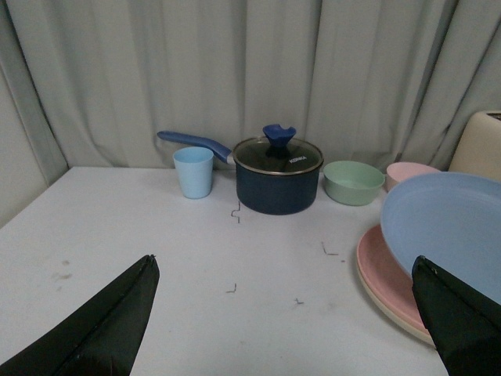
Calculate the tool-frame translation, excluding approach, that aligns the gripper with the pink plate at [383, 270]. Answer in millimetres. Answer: Right: 178 millimetres and down: 243 millimetres.
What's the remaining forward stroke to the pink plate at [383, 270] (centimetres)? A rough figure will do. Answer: 24 centimetres.
